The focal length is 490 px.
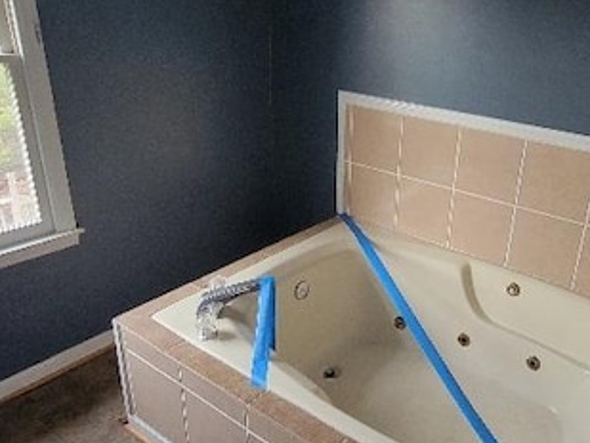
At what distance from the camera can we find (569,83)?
4.95 ft

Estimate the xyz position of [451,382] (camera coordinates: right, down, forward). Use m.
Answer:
(0.57, 0.58, 1.69)

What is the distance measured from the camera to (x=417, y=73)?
6.30ft

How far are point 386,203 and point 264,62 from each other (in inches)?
36.6

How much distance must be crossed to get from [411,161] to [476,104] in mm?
388

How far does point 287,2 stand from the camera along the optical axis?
2.32 metres

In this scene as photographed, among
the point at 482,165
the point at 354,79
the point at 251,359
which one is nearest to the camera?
the point at 251,359

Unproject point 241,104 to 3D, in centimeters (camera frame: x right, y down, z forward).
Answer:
(-22, -57, 246)

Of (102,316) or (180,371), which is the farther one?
(102,316)

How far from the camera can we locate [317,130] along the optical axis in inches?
94.8

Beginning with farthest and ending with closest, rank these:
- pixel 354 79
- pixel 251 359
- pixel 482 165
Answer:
pixel 354 79
pixel 482 165
pixel 251 359

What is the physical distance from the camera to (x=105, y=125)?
208 cm

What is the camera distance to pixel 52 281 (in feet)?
6.97

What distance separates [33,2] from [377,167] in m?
1.33

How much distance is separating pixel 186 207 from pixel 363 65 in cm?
104

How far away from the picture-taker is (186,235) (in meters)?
2.48

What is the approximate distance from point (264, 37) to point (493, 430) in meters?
1.99

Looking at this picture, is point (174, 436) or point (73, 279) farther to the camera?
point (73, 279)

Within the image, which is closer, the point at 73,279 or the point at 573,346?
the point at 573,346

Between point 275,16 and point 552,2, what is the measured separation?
133 centimetres

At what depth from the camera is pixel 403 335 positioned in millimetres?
2074

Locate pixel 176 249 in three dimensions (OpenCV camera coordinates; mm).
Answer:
(-501, 121, 2465)

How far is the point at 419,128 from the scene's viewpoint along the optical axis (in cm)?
198
